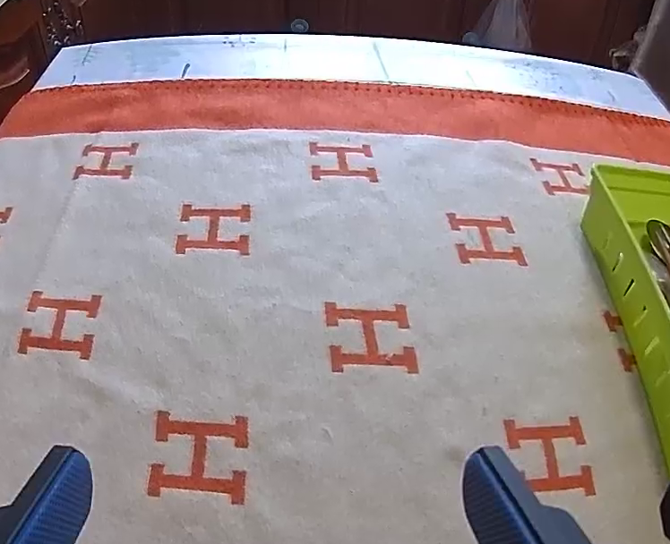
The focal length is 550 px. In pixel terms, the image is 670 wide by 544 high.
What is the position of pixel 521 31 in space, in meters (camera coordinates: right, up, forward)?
(0.399, 0.502, 1.032)

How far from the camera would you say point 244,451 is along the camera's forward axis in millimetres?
247

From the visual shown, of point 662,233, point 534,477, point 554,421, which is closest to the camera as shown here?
point 534,477

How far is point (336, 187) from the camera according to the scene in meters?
0.37

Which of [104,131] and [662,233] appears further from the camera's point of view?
[104,131]

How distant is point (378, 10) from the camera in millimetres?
1038

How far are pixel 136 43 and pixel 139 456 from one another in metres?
0.45

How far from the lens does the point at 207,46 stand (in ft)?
1.68

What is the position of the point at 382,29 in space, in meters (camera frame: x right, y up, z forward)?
(0.106, 0.504, 1.071)

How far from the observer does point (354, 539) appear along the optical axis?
223 mm

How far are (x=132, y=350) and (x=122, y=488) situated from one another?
0.257 feet

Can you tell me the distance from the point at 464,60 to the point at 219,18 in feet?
2.29

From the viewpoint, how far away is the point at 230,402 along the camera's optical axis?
0.866 feet

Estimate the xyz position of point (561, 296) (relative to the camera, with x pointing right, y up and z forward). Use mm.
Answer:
(142, -14, 324)

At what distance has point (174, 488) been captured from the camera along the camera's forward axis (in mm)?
232

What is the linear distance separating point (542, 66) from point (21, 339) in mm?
549

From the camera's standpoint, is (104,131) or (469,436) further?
(104,131)

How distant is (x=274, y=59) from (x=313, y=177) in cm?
18.5

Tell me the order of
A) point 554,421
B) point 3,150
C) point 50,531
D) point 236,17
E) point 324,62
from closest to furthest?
point 50,531 < point 554,421 < point 3,150 < point 324,62 < point 236,17

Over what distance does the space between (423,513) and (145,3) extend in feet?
3.60

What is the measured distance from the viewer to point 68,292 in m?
0.30

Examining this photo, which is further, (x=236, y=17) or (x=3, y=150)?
(x=236, y=17)

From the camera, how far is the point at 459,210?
36.7 centimetres
